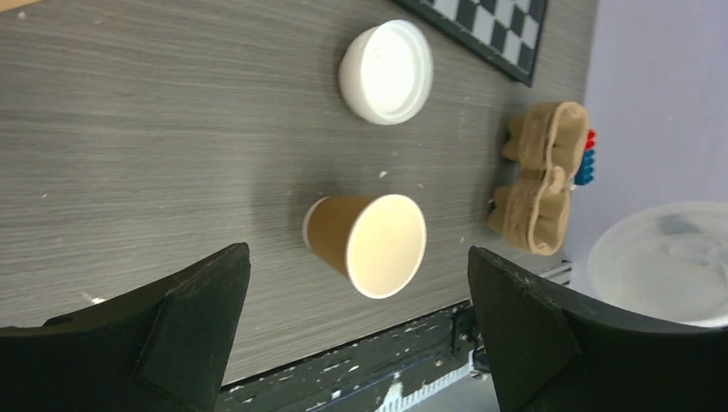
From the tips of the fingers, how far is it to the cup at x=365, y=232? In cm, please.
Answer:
Roughly 13.9cm.
